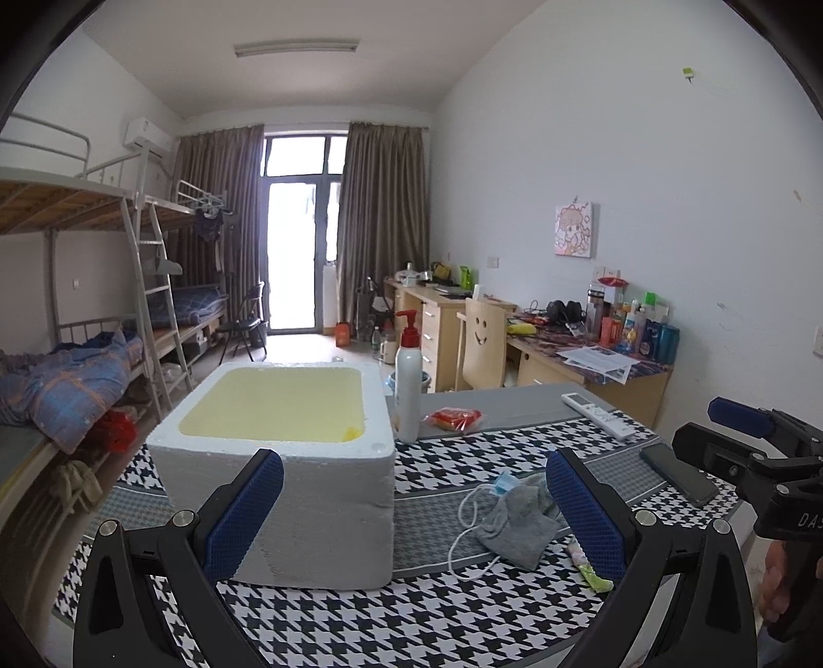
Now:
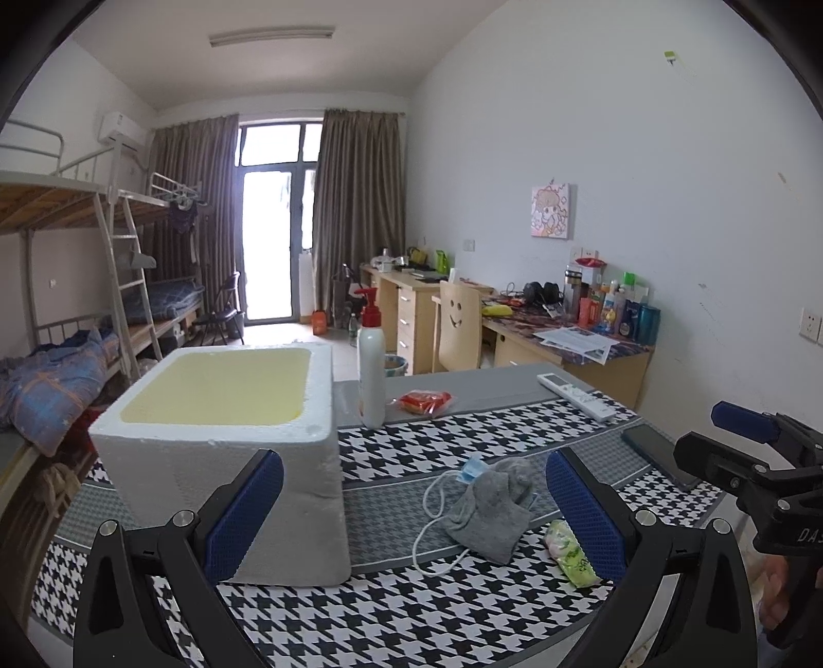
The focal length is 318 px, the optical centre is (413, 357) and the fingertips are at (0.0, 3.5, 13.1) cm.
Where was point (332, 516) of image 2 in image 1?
[386, 524]
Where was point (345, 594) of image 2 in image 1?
[385, 597]
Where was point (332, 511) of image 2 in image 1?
[386, 520]
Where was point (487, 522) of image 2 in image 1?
[518, 531]
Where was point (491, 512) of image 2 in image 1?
[522, 522]
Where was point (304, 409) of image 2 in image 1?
[366, 428]
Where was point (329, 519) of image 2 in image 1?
[383, 527]
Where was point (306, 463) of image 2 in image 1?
[370, 476]
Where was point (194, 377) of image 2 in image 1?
[246, 392]
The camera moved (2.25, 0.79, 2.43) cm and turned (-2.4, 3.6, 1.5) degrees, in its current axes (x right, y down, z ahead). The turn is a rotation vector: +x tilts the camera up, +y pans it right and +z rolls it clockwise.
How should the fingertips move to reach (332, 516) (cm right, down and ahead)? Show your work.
Match in image 1: (386, 524)
Lens distortion: too large to triangulate
Depth by eye: about 17.6 cm
Right of the camera: about -5.1 cm
Down from the camera: about 9.9 cm
From the fingertips = (right, down, depth) - fingertips = (-5.1, 9.9, 17.6) - (0.0, 3.5, 13.1) = (-5.1, 6.4, 4.5) cm
Is that point where the fingertips would close? no
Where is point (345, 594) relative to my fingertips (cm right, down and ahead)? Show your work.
Match in image 1: (385, 597)
Lens distortion: too large to triangulate
Depth by eye: about 19.8 cm
Right of the camera: about -5.5 cm
Down from the camera: about 19.0 cm
From the fingertips = (right, down, depth) - fingertips = (-5.5, 19.0, 19.8) - (0.0, 3.5, 13.1) = (-5.5, 15.5, 6.7) cm
Is that point where the fingertips would close? no
